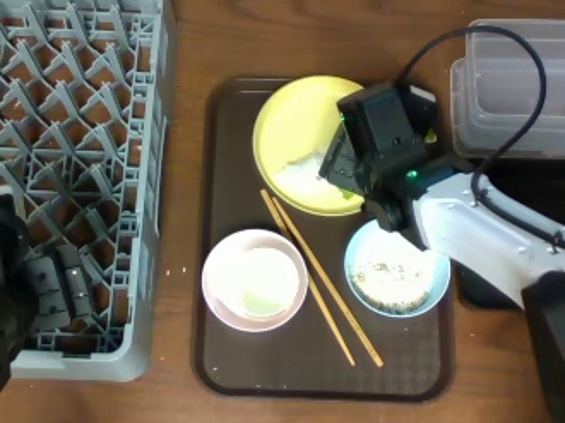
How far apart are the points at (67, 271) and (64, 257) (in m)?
0.013
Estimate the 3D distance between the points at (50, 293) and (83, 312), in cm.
3.9
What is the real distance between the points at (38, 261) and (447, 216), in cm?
33.9
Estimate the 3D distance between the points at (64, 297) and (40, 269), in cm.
3.1
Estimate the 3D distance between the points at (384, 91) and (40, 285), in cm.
35.1
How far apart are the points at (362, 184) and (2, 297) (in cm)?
38.1
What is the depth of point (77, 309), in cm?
69.1
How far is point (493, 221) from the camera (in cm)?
57.5
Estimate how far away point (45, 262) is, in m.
0.661
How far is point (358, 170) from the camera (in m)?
0.828
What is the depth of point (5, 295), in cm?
61.5
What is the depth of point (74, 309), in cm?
69.1
